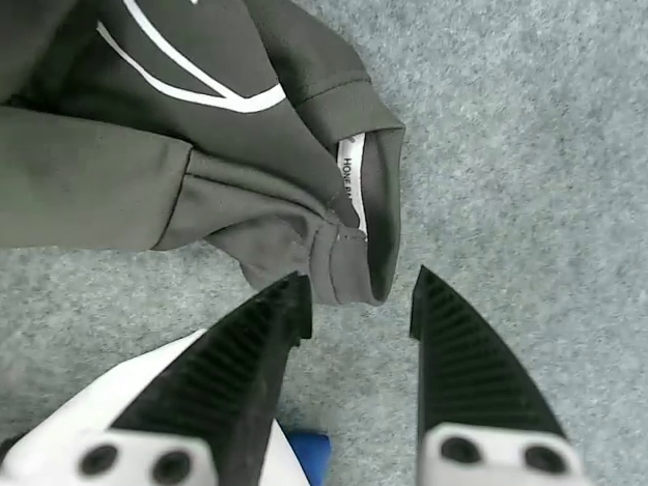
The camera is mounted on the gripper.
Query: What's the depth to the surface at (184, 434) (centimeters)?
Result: It's 8.1 centimeters away.
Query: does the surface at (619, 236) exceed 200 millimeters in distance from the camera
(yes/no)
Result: Yes.
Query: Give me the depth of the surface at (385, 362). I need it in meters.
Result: Somewhere near 0.251 meters.
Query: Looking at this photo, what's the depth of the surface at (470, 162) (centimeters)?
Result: About 21.3 centimeters from the camera.
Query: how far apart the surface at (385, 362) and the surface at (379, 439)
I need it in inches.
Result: 2.2 inches
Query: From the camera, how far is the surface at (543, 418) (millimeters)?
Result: Around 82 millimeters.
